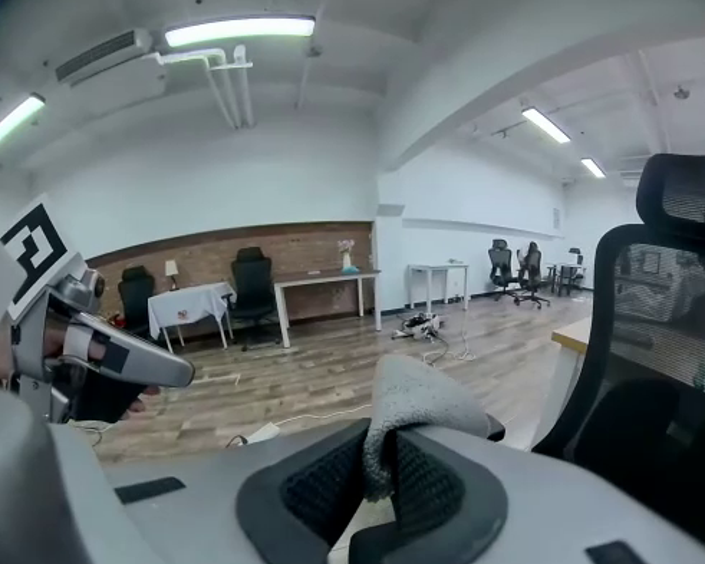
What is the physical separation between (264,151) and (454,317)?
3407mm

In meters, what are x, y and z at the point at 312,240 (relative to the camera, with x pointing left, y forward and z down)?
(0.555, 3.014, -0.576)

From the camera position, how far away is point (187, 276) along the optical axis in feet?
8.548

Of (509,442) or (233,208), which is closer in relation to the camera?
(509,442)

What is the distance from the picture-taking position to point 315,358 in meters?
1.988

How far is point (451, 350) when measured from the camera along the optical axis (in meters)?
1.861

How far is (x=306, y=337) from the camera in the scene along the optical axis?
252.7 centimetres

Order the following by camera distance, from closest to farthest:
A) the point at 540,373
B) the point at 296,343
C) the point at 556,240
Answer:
1. the point at 540,373
2. the point at 296,343
3. the point at 556,240

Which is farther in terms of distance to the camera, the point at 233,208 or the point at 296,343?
the point at 233,208

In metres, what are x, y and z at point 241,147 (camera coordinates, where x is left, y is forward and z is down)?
(1.449, 2.551, -1.765)

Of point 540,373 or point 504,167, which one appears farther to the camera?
point 504,167

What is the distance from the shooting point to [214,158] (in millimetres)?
2480

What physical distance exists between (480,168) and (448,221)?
1.296 meters

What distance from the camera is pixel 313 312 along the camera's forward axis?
308.6 centimetres

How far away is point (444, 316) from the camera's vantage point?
2902mm

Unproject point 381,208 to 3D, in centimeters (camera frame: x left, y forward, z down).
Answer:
(-38.4, 298.6, -103.0)

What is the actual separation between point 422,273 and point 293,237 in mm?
2044

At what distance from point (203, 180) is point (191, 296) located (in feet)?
4.868

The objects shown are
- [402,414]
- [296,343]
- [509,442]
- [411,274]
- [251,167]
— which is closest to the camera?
[402,414]

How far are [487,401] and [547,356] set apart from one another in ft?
3.254

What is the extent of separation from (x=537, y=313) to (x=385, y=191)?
295.0 centimetres

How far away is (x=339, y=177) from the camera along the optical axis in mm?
2903

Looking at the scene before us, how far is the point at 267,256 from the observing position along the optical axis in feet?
9.461
